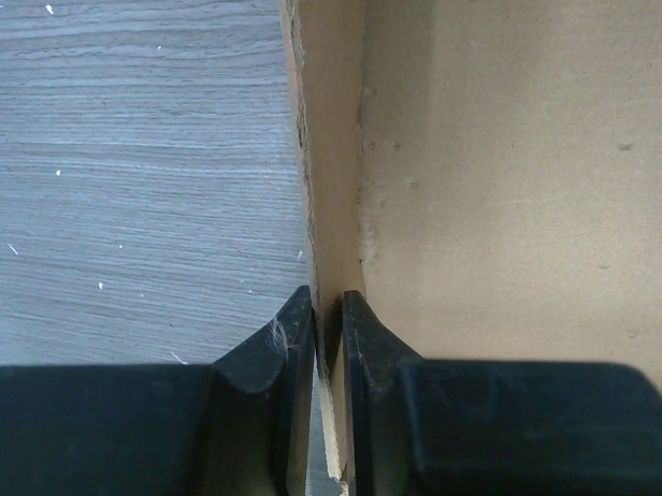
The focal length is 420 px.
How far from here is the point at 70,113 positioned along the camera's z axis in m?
0.186

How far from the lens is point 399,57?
0.462 feet

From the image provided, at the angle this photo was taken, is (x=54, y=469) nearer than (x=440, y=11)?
Yes

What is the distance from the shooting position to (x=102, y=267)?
0.227 meters

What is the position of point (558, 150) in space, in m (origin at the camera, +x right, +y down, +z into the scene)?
(0.077, -0.033, 0.141)

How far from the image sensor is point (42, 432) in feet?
0.104

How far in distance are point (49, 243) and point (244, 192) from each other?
126 mm

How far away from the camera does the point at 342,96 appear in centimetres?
13.0

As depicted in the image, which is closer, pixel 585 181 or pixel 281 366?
pixel 281 366

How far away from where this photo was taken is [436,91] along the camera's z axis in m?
0.143

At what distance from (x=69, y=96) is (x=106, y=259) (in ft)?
0.274

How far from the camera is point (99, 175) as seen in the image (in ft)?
0.651

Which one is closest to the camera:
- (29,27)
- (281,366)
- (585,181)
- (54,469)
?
(54,469)

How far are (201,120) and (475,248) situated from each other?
0.122 m

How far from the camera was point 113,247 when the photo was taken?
218mm

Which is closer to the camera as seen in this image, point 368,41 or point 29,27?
point 368,41

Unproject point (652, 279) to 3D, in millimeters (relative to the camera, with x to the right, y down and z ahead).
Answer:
(116, 11, 151)

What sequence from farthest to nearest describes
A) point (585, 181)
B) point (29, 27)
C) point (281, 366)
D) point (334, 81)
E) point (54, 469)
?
point (29, 27) → point (585, 181) → point (334, 81) → point (281, 366) → point (54, 469)

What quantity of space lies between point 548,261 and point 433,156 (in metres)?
0.059

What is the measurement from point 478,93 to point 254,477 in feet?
0.430

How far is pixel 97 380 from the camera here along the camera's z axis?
34 millimetres

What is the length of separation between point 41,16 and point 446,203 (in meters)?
0.179

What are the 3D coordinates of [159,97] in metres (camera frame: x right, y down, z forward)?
(-0.071, -0.062, 0.172)
